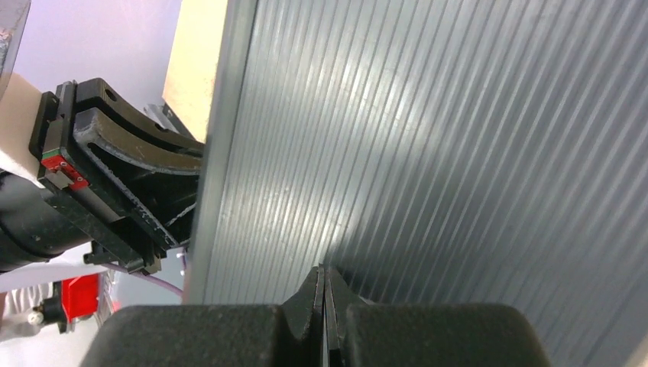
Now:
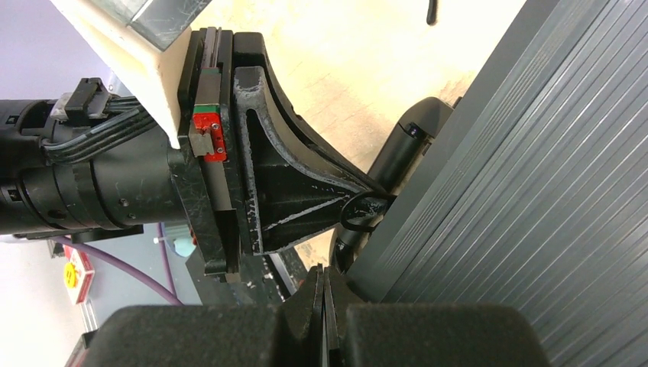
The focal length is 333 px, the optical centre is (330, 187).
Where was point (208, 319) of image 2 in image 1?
on the gripper
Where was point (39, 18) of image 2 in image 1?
hidden
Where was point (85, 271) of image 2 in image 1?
hidden
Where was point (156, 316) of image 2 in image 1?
on the gripper
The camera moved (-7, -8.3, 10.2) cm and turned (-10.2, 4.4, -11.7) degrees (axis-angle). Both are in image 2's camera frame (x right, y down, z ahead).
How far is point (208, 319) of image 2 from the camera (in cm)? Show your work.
Same point in image 1: it moves with the camera, so can't triangulate
Depth by eye ≈ 3.2 cm
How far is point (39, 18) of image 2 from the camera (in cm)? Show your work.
Same point in image 1: hidden, so can't triangulate
Depth by eye ≈ 41.8 cm
